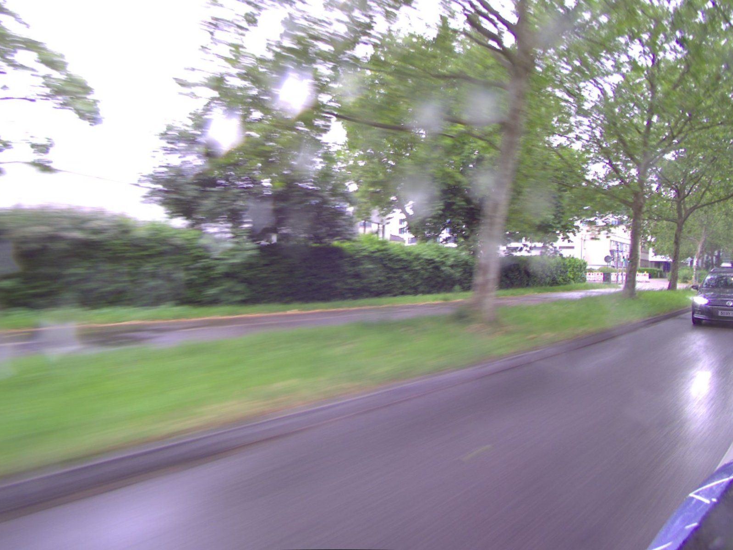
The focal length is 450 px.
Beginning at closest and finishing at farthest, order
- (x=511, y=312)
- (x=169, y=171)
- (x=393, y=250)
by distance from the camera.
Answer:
(x=511, y=312) < (x=169, y=171) < (x=393, y=250)

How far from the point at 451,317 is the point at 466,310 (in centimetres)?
39

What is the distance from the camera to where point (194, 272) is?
1467 centimetres

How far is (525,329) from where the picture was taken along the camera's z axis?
998 cm

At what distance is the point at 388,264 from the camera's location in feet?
72.1

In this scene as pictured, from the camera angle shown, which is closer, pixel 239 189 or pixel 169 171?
pixel 169 171

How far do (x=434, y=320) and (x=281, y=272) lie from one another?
7.88 meters

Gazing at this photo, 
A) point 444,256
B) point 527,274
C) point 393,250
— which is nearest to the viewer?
point 393,250

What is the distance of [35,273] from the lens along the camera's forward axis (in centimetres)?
1132

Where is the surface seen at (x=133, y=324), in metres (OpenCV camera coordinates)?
(-5.69, 1.16, 10.81)

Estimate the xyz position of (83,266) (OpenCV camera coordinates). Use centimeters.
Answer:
(-787, -24, 1220)

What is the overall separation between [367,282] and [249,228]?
6455mm

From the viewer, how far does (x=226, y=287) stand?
50.3 feet

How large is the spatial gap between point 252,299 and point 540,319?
383 inches

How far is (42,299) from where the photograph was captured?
11.4m

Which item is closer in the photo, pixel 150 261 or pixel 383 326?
pixel 383 326

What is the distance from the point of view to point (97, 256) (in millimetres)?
12571

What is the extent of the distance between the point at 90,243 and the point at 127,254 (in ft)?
3.46

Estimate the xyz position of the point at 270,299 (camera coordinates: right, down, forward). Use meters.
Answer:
(-3.67, 0.91, 17.25)

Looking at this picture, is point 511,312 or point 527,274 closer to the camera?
point 511,312

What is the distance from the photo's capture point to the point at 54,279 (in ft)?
38.3

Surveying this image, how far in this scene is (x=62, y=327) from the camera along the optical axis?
963 cm

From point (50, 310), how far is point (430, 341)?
10.2 m
